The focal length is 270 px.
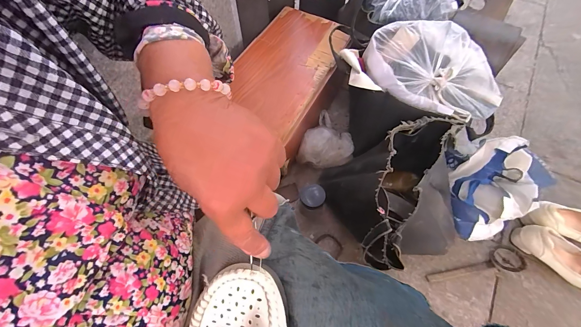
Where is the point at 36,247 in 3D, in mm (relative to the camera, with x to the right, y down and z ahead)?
(-149, 49, 159)

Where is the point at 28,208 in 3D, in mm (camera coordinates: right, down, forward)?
(-145, 25, 151)

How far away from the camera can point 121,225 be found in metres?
0.197

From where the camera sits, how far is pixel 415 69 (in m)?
0.588

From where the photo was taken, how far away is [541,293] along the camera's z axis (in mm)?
632

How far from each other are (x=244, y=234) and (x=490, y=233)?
2.372ft

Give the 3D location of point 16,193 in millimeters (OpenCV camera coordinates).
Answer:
(-146, 16, 146)

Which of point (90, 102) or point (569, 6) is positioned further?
point (569, 6)

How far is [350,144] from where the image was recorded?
0.736 metres

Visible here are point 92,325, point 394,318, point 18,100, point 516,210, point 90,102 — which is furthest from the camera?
point 516,210

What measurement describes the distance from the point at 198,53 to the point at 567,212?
93.6cm

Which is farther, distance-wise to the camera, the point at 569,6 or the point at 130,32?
the point at 569,6

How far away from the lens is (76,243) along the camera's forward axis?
0.578ft

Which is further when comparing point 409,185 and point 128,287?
point 409,185

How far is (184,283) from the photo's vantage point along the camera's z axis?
24.8cm

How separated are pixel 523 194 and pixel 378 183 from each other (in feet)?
1.157

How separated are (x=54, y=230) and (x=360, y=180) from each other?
0.508m

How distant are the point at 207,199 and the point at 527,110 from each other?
1.097 m

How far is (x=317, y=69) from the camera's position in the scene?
0.719 metres

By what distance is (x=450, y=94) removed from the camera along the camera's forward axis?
59.1 cm

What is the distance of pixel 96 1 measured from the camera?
0.211 meters

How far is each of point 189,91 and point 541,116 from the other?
3.634ft

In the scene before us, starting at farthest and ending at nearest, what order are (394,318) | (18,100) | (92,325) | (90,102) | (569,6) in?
(569,6), (394,318), (92,325), (90,102), (18,100)
